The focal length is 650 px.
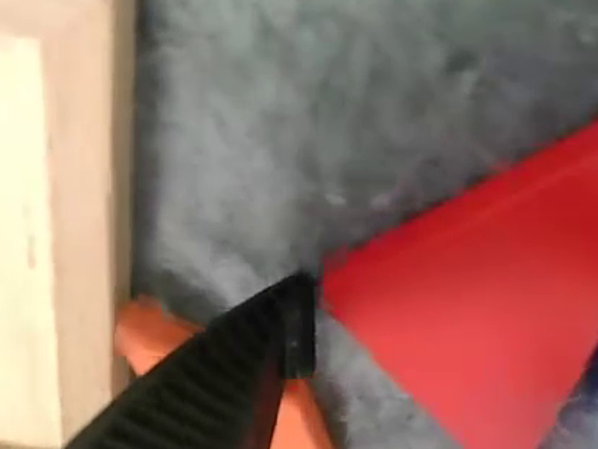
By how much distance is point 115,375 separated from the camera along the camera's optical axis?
127mm

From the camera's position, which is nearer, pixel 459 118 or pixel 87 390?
pixel 459 118

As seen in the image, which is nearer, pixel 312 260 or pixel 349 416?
pixel 312 260

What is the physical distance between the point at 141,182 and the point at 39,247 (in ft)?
0.078

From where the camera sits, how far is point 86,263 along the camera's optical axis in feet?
0.360

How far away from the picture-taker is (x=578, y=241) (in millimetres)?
100

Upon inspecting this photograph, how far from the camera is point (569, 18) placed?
0.088 metres

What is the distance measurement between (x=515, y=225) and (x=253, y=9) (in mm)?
51

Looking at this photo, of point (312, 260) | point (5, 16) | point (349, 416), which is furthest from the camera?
point (349, 416)

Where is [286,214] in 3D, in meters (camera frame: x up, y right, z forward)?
(0.002, -0.002, 0.112)

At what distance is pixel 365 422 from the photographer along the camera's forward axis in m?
0.142

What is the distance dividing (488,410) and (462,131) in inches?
2.22

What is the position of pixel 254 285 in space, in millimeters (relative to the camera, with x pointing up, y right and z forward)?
(-11, -8, 121)

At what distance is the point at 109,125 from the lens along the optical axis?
94mm

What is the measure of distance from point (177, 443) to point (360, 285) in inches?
1.50

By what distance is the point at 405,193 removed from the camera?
10.7cm

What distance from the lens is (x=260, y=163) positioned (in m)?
0.107

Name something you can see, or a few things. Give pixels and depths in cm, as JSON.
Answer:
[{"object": "red triangle", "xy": [507, 272], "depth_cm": 10.4}]
